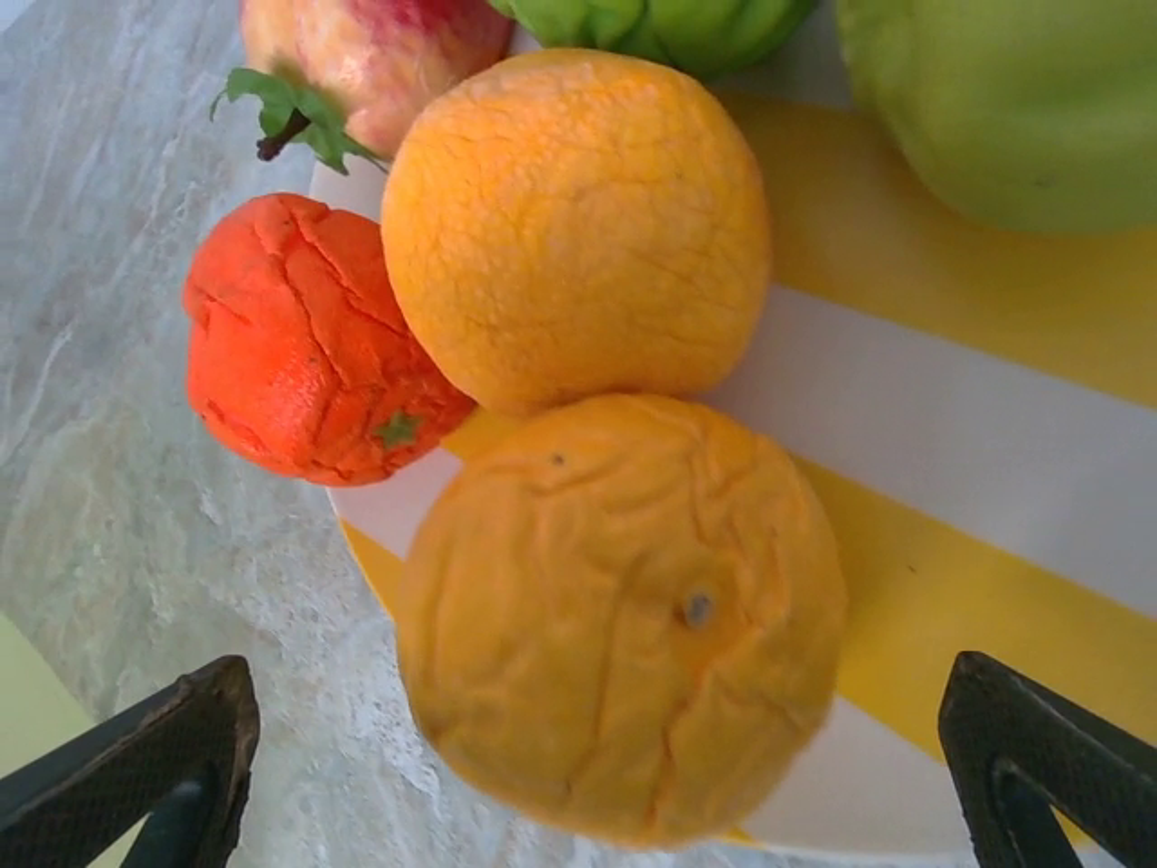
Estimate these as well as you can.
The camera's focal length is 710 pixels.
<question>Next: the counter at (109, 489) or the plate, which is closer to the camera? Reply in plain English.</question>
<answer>It looks like the plate is nearer.</answer>
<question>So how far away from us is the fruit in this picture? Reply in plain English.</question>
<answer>8.6 cm or so.</answer>
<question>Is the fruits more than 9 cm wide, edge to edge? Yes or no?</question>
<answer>No.</answer>
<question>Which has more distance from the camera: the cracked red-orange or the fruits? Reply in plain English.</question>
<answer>The cracked red-orange, I'd say.</answer>
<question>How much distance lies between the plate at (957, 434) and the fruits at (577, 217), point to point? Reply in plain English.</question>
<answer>I get 7.5 cm.</answer>
